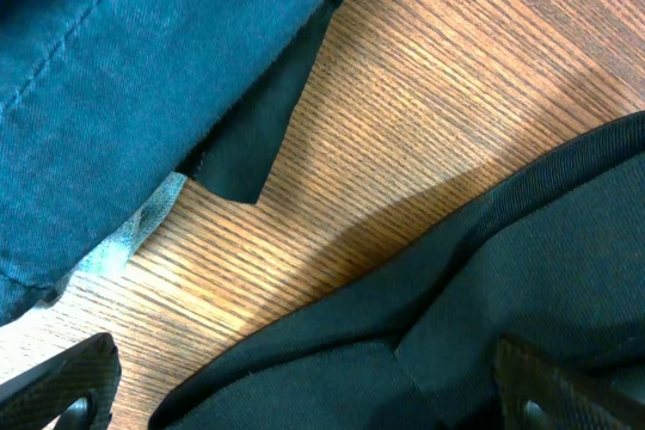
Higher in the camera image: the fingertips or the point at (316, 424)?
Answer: the fingertips
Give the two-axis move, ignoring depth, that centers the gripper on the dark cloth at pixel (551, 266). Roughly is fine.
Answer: right by 8 centimeters and up by 0 centimeters
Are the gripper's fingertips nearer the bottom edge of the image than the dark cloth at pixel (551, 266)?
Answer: yes
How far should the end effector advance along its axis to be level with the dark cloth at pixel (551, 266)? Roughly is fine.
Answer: 4 centimeters
